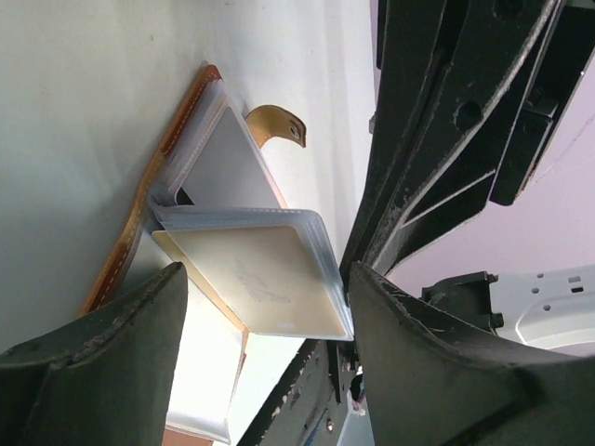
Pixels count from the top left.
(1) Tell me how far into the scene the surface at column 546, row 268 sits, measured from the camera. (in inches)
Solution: 26.6
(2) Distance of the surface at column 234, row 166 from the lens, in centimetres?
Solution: 17.7
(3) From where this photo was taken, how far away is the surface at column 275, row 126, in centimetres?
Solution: 22.0
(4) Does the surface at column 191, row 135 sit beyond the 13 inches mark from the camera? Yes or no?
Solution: No.
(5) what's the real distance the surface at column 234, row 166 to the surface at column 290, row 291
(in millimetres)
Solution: 62
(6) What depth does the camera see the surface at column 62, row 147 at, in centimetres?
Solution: 11.3
